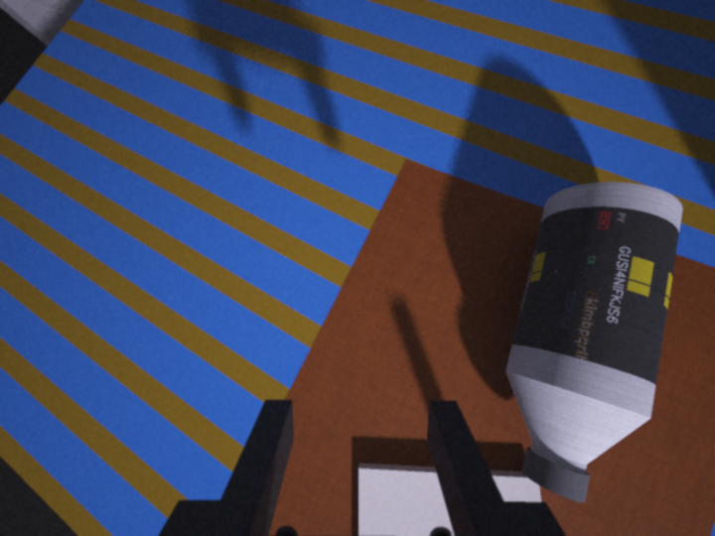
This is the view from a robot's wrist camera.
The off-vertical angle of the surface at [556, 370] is 54°.
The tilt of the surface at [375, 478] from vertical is 90°.
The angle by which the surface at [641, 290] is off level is 12°.
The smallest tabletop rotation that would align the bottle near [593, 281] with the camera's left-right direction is 71°.
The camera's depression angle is 74°.
